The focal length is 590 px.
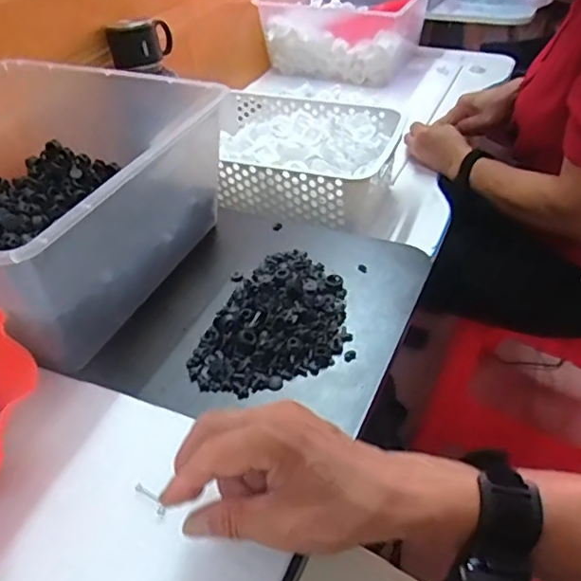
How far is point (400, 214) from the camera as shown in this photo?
0.815m

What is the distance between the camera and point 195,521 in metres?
0.331

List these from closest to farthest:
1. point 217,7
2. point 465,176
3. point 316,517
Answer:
point 316,517, point 465,176, point 217,7

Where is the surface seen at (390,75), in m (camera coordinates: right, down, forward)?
(0.190, -0.411, 1.114)

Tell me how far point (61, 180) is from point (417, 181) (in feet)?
1.610

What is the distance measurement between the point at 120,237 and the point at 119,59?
1.298ft

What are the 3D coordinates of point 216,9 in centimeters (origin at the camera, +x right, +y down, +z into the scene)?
(-14.3, -54.4, 113.8)

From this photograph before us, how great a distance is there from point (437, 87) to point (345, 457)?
1.017 m

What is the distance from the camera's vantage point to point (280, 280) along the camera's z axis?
52.9 cm

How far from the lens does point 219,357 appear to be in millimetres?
477

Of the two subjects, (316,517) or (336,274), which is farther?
(336,274)

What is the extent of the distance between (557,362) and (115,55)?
117.8cm

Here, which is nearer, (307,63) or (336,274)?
(336,274)

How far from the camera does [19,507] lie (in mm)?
382

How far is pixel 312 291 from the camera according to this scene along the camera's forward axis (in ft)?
1.724

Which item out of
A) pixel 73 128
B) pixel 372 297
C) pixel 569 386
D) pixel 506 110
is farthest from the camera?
pixel 569 386

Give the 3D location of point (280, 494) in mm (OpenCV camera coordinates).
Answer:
(-5, 108, 311)

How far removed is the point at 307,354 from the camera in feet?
1.558

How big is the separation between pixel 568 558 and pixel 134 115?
0.551 m

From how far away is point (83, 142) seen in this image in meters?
0.664

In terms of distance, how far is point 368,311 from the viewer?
522mm

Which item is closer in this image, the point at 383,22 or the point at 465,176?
the point at 465,176

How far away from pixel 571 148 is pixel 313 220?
312mm
